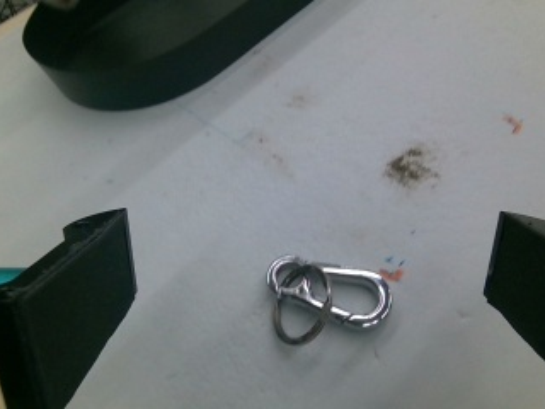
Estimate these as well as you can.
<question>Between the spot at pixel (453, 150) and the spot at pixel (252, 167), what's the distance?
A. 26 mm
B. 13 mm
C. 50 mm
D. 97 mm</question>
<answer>D</answer>
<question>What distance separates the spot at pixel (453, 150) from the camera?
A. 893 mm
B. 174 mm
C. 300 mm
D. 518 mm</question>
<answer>B</answer>
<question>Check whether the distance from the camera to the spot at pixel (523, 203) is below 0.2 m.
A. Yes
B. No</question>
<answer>A</answer>
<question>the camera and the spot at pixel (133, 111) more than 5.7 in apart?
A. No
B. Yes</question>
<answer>B</answer>
